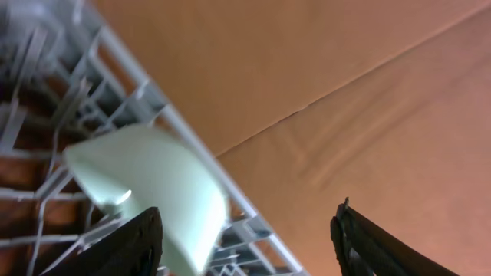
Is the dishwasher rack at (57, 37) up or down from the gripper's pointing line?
Up.
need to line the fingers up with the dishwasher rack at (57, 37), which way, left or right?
Left.
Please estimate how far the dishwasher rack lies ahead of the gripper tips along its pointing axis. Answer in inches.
8.2 inches.
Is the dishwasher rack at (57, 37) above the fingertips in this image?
Yes.
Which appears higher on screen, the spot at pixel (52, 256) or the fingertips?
The fingertips.
